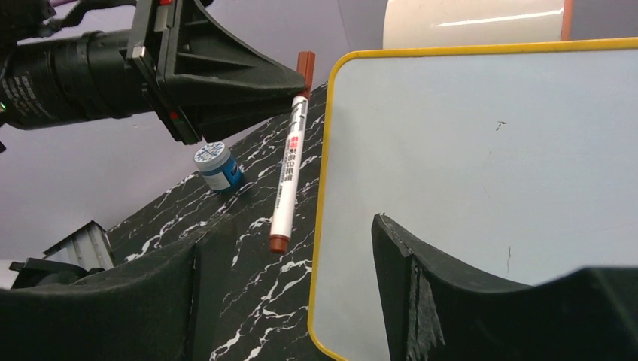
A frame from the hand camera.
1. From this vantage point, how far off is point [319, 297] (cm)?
~30.7 cm.
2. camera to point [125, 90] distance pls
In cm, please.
~21.3 cm.
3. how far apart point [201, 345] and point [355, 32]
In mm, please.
~870 mm.
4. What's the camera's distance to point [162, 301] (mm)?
~77 mm.
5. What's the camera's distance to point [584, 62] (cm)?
~18.3 cm.
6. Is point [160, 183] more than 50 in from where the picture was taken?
No.
